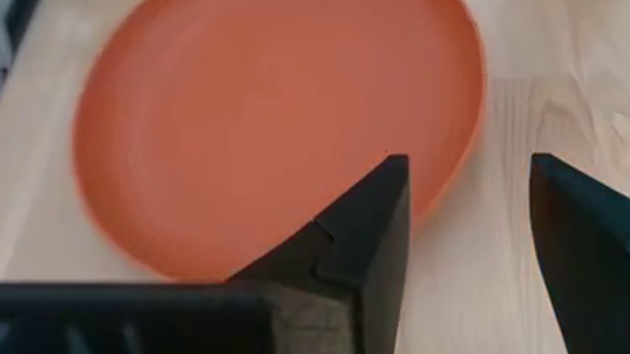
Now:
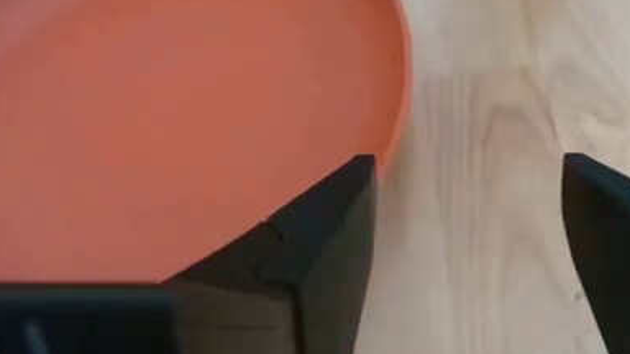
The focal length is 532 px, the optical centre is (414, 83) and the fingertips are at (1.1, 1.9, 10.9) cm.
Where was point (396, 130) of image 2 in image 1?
[475, 125]
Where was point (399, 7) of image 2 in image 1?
[474, 27]
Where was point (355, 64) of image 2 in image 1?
[440, 70]
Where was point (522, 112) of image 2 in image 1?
[567, 110]
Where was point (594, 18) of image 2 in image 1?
[629, 34]
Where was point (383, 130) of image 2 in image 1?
[464, 129]
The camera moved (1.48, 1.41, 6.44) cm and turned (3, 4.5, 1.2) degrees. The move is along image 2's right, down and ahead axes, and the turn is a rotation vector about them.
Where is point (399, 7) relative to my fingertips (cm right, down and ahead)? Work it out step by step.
In image 1: (474, 27)
Lens distortion: small
With the camera's turn undone = (474, 27) rotated by (-3, -4.5, -1.2) degrees = (431, 54)
Parallax in y = 54 - 7 = 47 px
Pixels from centre = 54 - 83 = -29 px
Depth = (focal length * move down - pixels from centre * move ahead) / parallax = (532 * 1.41 - (-29) * 6.44) / 47 = (750.12 - (-186.76)) / 47 = 936.88 / 47 = 19.9 cm
Right of the camera = (x - centre x) * depth / focal length = (399 - 414) * 19.9 / 532 = -0.6 cm
Down from the camera = (y - centre y) * depth / focal length = (7 - 83) * 19.9 / 532 = -2.8 cm
From the fingertips = (right, down, depth) - fingertips = (-0.6, -2.8, 19.9) - (1.1, 1.9, 10.9) = (-1.7, -4.7, 9.0) cm
Would closing now pinch that exact spot? no
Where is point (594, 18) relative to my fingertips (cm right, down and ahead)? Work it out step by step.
In image 1: (629, 34)
Lens distortion: small
With the camera's turn undone = (629, 34) rotated by (-3, -4.5, -1.2) degrees = (580, 59)
Parallax in y = 59 - 18 = 41 px
Pixels from centre = 59 - 83 = -24 px
Depth = (focal length * move down - pixels from centre * move ahead) / parallax = (532 * 1.41 - (-24) * 6.44) / 41 = (750.12 - (-154.56)) / 41 = 904.68 / 41 = 22.1 cm
Right of the camera = (x - centre x) * depth / focal length = (594 - 414) * 22.1 / 532 = 7.5 cm
Down from the camera = (y - centre y) * depth / focal length = (18 - 83) * 22.1 / 532 = -2.7 cm
From the fingertips = (right, down, depth) - fingertips = (7.5, -2.7, 22.1) - (1.1, 1.9, 10.9) = (6.4, -4.6, 11.2) cm
Would closing now pinch that exact spot? no
